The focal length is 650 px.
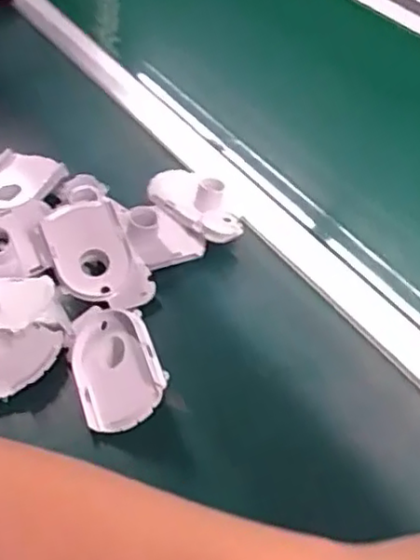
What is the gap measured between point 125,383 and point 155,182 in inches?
8.49

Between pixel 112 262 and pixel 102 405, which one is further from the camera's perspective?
pixel 112 262

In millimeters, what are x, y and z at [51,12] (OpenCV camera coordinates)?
(-206, -349, 851)

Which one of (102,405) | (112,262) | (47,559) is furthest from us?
(112,262)

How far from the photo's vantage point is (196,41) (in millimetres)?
1349

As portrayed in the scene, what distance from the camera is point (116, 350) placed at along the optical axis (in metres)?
0.478

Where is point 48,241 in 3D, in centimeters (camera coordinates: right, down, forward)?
(-13.0, -3.2, 53.0)

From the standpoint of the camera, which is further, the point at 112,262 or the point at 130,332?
the point at 112,262

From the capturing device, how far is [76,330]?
49.7cm

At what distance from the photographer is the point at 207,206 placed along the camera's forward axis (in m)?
0.581

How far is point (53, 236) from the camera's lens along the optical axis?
532mm

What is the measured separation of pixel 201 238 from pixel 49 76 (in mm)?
307

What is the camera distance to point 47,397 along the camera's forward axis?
47.5cm

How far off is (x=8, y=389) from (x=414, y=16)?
0.884 metres

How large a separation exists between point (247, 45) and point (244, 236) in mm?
931

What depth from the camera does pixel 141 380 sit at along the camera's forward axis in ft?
1.476

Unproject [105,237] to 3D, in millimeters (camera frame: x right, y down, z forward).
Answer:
(-85, -35, 538)

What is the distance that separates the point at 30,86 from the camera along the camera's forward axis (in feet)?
2.369

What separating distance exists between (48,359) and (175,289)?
12.1 centimetres

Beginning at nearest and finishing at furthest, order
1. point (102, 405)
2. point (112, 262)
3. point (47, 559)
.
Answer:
point (47, 559) → point (102, 405) → point (112, 262)

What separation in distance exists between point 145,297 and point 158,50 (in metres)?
0.943

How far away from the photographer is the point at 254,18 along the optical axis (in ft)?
4.356
